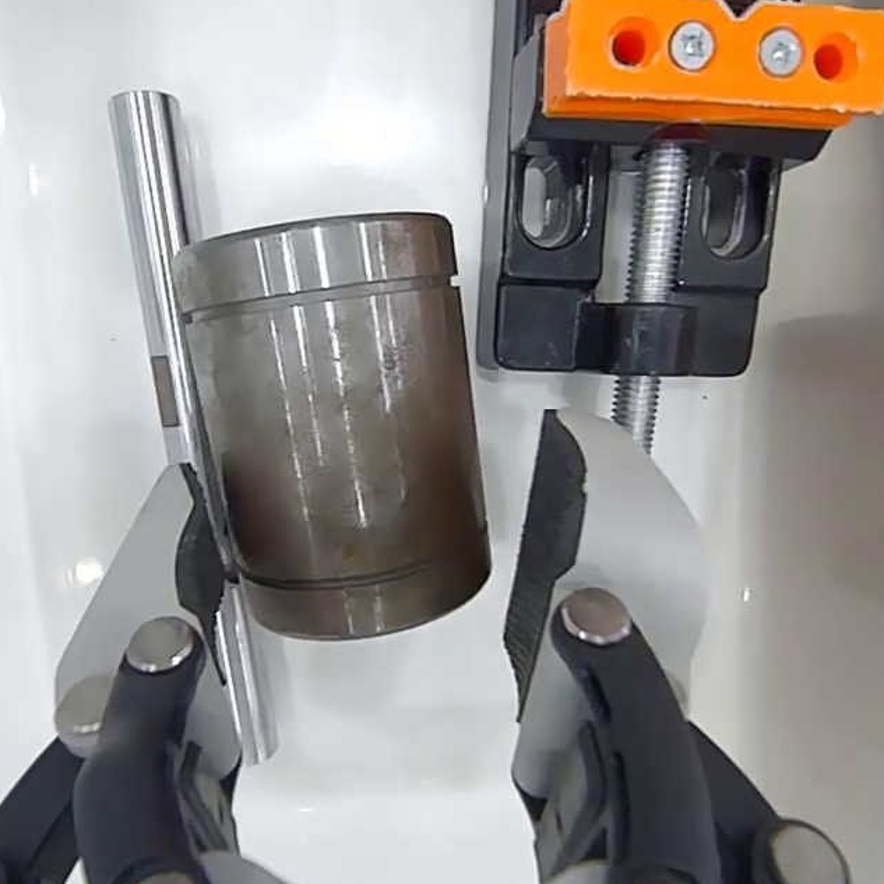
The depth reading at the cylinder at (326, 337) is 5 inches.
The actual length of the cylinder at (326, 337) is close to 3 inches.
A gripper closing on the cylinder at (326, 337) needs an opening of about 2 inches.
